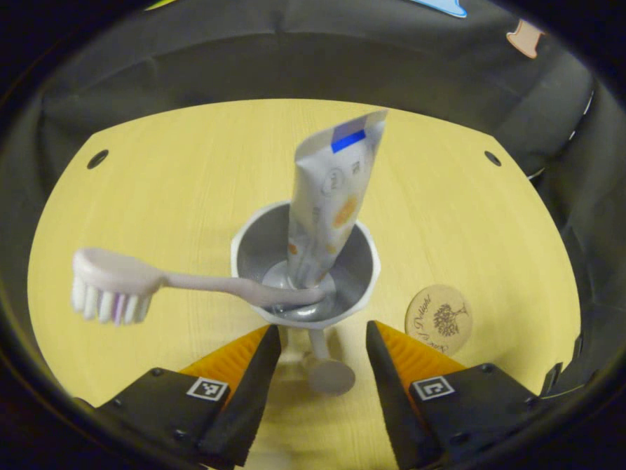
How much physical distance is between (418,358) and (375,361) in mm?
30

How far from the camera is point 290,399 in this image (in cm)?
16.1

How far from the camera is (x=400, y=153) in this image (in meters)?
0.346

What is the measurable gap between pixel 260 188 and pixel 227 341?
0.205 m

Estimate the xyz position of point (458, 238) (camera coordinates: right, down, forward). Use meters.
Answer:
(0.206, 0.006, 0.270)

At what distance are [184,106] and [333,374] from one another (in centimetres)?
61.8

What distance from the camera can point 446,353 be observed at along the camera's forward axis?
7.55 inches

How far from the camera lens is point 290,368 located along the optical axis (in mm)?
179

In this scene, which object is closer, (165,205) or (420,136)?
(165,205)

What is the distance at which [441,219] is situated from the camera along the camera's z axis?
28.3 cm

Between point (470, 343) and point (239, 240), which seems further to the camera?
point (470, 343)

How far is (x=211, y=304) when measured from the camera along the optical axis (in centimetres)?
19.9

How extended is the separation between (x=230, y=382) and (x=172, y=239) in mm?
212

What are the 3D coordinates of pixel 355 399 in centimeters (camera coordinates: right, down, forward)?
(3.9, 18.7, 16.4)

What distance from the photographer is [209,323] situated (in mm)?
189

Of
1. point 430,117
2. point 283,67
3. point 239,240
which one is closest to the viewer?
point 239,240

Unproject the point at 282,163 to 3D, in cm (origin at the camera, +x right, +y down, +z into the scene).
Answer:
(-4.4, -11.5, 30.2)

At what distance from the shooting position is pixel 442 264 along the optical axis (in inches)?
9.79

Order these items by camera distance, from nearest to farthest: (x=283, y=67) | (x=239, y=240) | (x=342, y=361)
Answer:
(x=239, y=240), (x=342, y=361), (x=283, y=67)

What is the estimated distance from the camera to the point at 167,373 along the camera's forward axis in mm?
64

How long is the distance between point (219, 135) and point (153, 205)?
6.94 inches

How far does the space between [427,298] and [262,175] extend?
270mm
